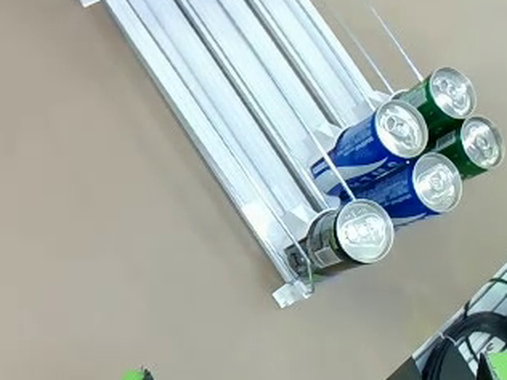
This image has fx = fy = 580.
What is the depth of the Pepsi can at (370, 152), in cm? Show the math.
True size ≈ 5.0 cm
Endpoints: (354, 125), (383, 173)
Size in pixels = √((383 − 354)² + (173 − 125)²) = 56 px
Depth = focal length × true size / size in pixels = 580 × 5.0 / 56 = 51.8 cm
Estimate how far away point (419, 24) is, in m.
0.70
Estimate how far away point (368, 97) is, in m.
0.64
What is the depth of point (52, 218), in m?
0.50
